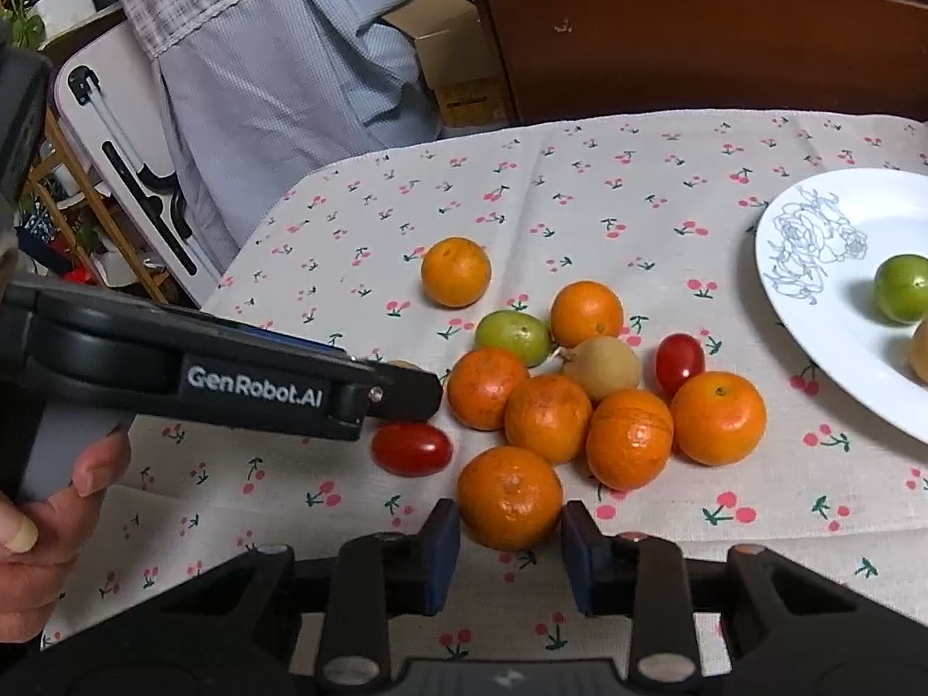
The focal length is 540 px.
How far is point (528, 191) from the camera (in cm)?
31.9
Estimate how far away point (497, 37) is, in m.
0.40
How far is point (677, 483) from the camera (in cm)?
17.6
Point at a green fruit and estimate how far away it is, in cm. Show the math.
Location: (513, 337)
Endpoints: (479, 323), (553, 349)
Size in pixels = √((553 − 479)² + (349 − 323)²) = 78 px
Actual size ≈ 3.3 cm
Distance = focal length × actual size / size in pixels = 540 × 3.3 / 78 = 22.8 cm
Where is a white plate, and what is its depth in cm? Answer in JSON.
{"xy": [875, 407], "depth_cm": 15.6}
